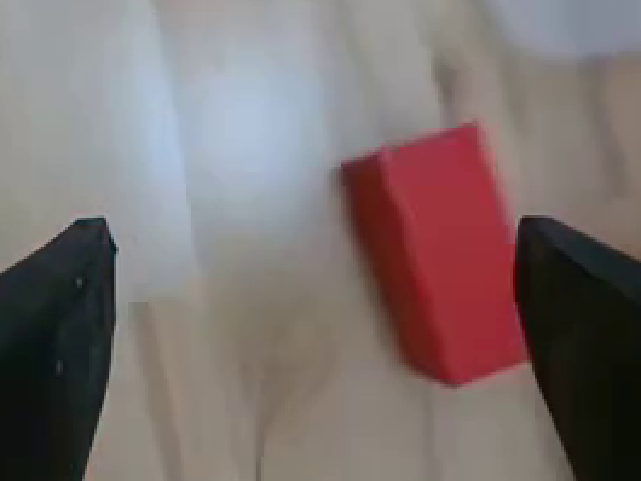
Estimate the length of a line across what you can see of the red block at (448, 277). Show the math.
True size ~ 5.9 cm
Endpoints: (406, 145), (480, 375)
Apparent size = sqrt((480 - 406)**2 + (375 - 145)**2) = 242 px
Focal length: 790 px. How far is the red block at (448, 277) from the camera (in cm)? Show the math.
Distance from the camera = focal length * true size / apparent size = 790 * 5.9 / 242 = 19.3 cm
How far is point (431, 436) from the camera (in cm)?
21.5
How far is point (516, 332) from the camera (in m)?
0.193
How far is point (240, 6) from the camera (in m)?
0.224
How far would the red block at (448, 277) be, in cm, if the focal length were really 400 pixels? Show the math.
Distance from the camera = focal length * true size / apparent size = 400 * 5.9 / 242 = 9.8 cm
